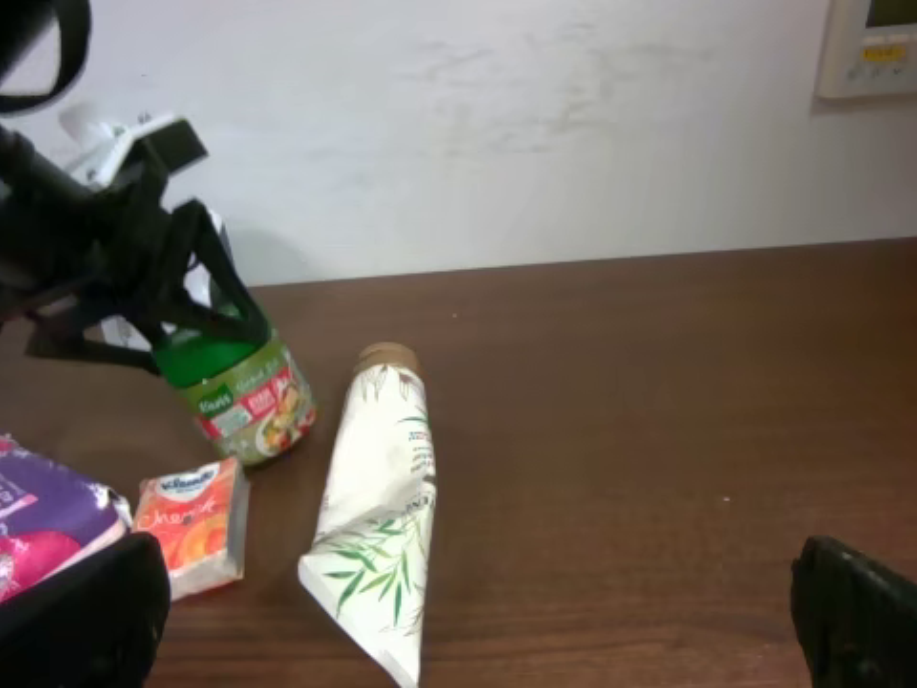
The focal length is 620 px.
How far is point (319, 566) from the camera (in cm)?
25.6
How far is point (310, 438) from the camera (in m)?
0.41
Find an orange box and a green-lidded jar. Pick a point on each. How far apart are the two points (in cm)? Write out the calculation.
Orange box: pixel (191, 503), depth ≈ 32.1 cm
Green-lidded jar: pixel (237, 379), depth ≈ 34.2 cm
Difference in the image plane ≈ 6.5 cm
Depth difference = 34.2 - 32.1 = 2.1 cm
Distance = √(difference in the image plane² + depth difference²) = √(6.5² + 2.1²) = 6.8 cm
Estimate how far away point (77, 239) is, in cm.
26.7
